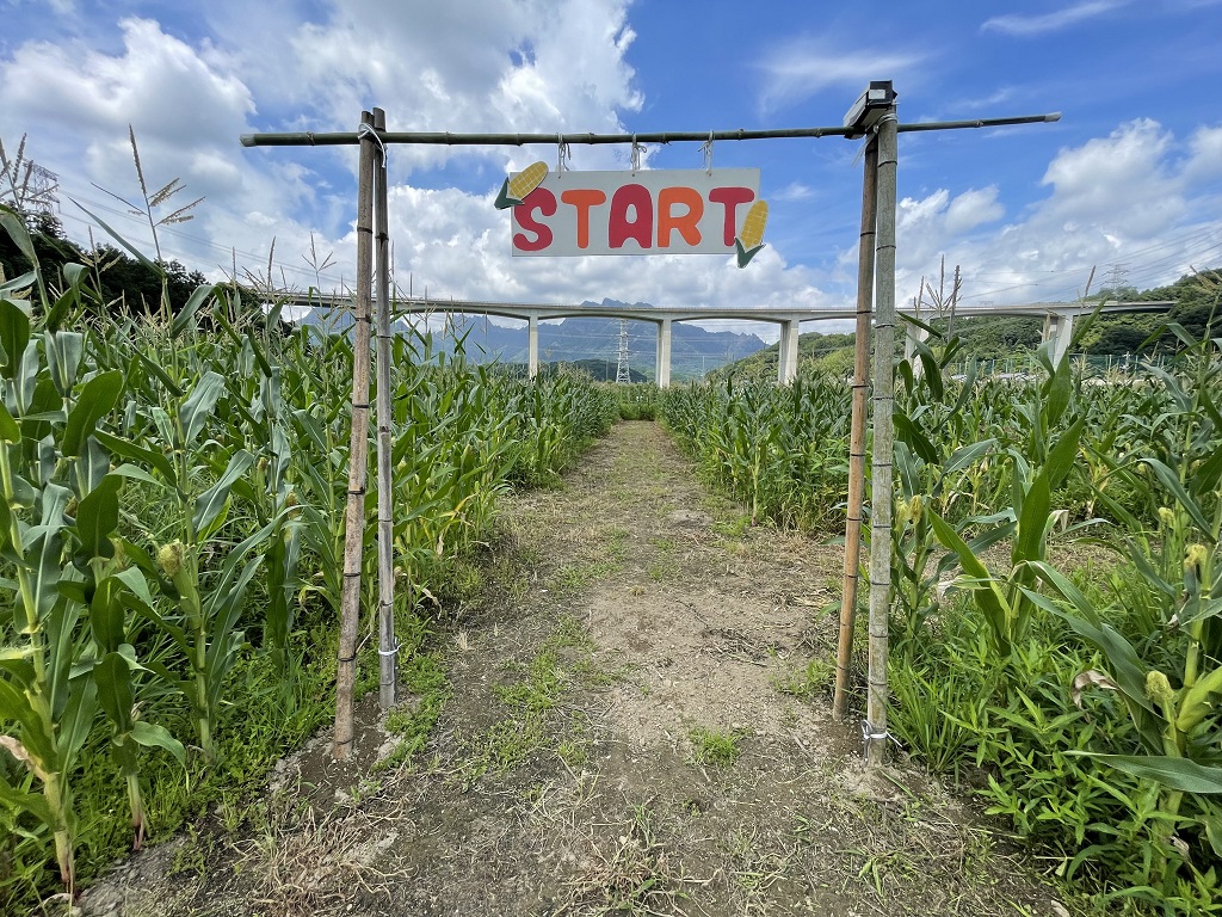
Would you mind estimating how wide the bamboo gate frame at <882, 386> is? No need to be exact.

Roughly 1.8 meters.

Which is nearer to the camera, would you say: the start sign at <635, 211> or the corn plant at <196, 525>?

The corn plant, I think.

Would a ruler show the wooden stake at <880, 442> as wider than 0.02 meters? Write 1 for yes and 0 for no.

1

What's the length of the vector from the corn plant at <196, 525> to the bamboo pole at <629, 136>? No need to be exact.

1.9 meters or so.

how long the start sign at <635, 211> is? No need to be exact.

1.0 meters end to end.

What's the depth of the bamboo gate frame at <882, 386> in this frame? No need to be exact.

Looks like 2.0 meters.

Tell me how long the bamboo pole at <629, 136> is, end to end. No need to be exact.

Around 2.8 meters long.

What's the camera depth reading for the bamboo pole at <629, 136>? No need to be exact.

2.1 meters or so.

